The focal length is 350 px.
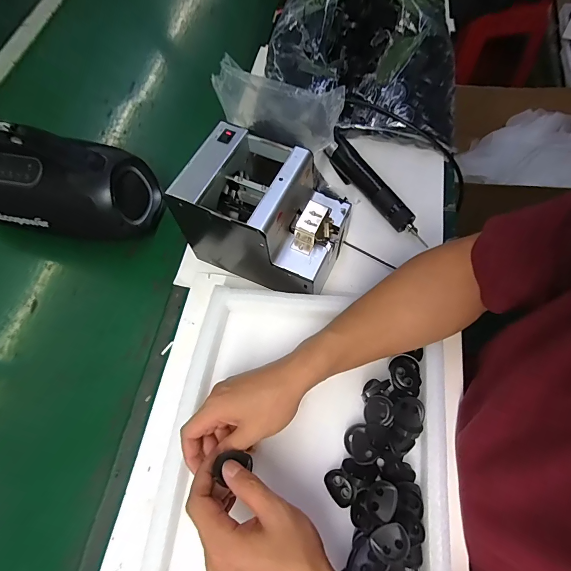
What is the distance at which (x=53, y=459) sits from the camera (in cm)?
46.8

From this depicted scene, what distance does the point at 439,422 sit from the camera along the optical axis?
0.358 m

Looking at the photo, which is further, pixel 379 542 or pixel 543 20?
pixel 543 20

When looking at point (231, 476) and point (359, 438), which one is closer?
point (231, 476)

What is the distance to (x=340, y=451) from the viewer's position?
1.235 ft

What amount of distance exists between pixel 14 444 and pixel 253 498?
0.348m

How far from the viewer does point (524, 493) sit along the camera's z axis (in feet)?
0.864

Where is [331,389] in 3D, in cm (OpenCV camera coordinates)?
(5.6, 12.2, 41.1)

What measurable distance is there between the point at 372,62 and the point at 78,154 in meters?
0.510

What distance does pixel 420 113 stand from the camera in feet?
1.797

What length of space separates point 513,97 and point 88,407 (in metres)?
1.275

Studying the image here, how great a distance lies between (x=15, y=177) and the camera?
18.80 inches

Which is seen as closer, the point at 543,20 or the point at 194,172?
the point at 194,172

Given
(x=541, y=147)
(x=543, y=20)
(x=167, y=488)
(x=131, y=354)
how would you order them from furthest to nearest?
1. (x=543, y=20)
2. (x=541, y=147)
3. (x=131, y=354)
4. (x=167, y=488)

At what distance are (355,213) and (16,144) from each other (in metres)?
0.445

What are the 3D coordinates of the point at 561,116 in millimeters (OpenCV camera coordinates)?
(821, -502, 996)

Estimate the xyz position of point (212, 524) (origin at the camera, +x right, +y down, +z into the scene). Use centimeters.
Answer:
(-5.6, 18.7, 27.7)

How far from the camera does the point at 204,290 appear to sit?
500 mm

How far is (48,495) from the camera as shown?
446mm

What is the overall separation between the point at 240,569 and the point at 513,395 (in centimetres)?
26.0

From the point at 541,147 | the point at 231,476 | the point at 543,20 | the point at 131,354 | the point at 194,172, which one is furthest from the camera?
the point at 543,20

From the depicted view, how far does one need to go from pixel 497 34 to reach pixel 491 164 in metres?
0.649

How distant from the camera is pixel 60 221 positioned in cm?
50.5
